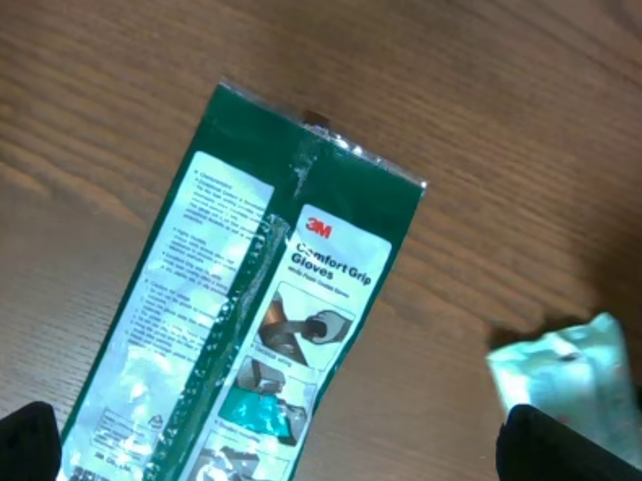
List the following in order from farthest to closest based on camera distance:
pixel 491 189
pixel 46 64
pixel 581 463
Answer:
pixel 491 189
pixel 46 64
pixel 581 463

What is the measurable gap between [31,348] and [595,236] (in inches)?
14.07

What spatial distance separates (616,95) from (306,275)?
0.230m

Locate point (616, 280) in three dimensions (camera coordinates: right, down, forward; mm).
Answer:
(190, 26, 355)

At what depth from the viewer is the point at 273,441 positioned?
304 mm

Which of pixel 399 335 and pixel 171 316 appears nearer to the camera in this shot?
pixel 171 316

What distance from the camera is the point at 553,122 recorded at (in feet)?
1.133

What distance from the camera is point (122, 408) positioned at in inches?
11.79

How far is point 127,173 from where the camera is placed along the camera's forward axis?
0.305 m

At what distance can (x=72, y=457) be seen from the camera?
0.976 ft

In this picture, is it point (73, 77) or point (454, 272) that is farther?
point (454, 272)

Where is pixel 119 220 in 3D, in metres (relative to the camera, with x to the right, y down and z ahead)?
(-0.120, -0.012, 0.305)

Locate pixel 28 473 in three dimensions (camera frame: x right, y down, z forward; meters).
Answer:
(-0.050, 0.040, 0.084)

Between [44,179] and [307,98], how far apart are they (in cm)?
16.4

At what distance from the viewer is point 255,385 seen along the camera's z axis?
0.987ft

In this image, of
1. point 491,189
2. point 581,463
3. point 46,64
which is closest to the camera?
point 581,463

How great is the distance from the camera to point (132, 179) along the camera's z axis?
0.305 meters

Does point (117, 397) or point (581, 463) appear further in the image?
point (117, 397)

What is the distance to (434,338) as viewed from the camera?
1.107 feet

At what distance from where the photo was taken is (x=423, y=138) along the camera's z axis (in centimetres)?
33.2

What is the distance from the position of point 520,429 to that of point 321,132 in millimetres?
251

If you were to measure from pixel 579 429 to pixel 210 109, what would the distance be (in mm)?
299

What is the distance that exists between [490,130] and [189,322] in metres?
0.218
